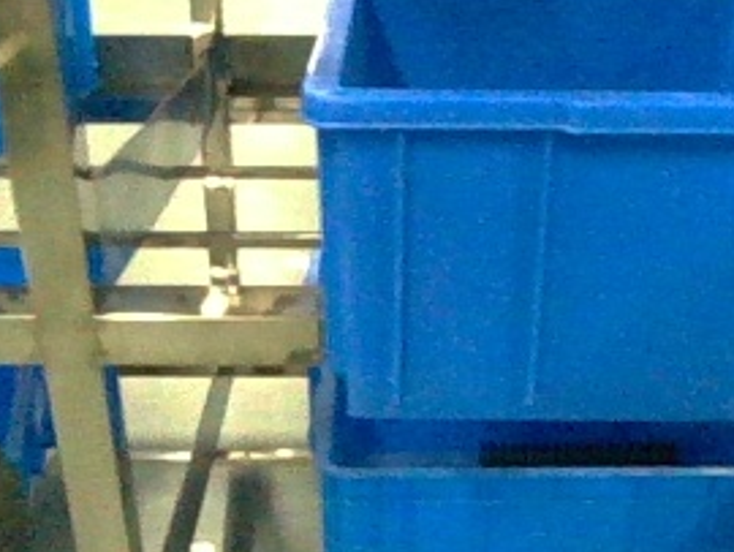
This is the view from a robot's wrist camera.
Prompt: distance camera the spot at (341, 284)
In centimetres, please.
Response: 54.2

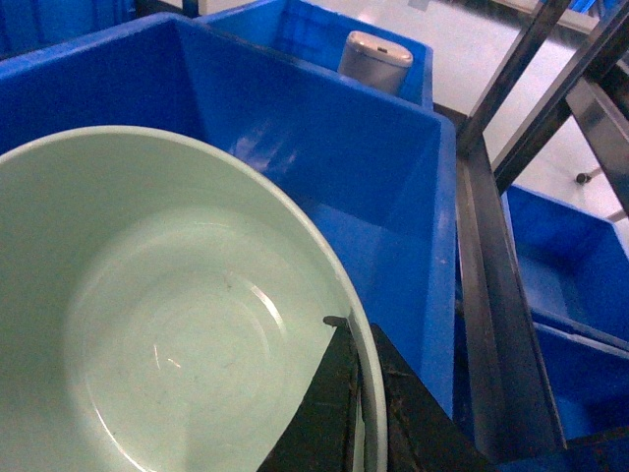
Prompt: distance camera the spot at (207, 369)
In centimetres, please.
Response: 11.8

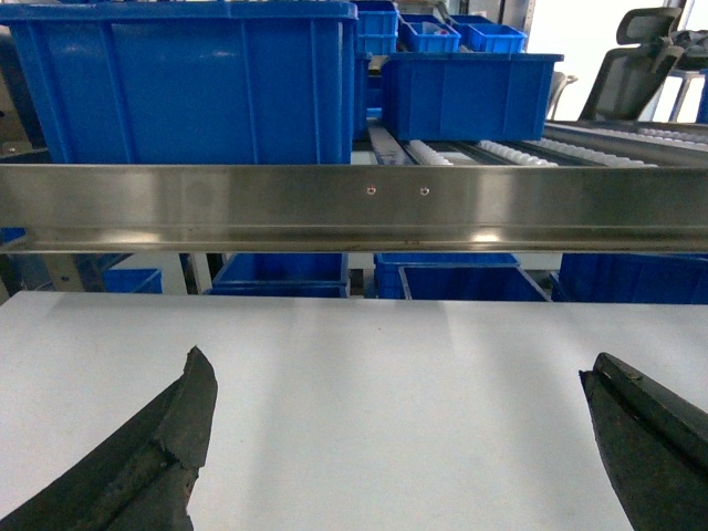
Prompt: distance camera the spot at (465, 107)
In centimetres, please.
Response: 93.3

